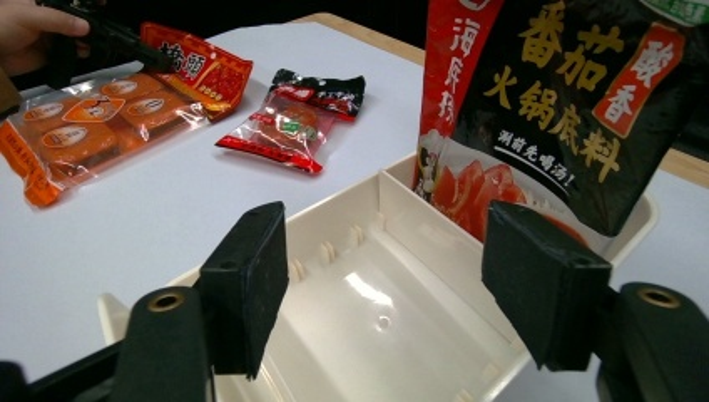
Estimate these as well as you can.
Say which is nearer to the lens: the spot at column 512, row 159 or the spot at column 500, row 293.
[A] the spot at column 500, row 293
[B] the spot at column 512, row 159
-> [A]
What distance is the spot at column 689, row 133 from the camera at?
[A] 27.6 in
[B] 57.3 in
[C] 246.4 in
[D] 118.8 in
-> [B]
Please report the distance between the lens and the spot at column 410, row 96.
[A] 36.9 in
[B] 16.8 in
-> [B]
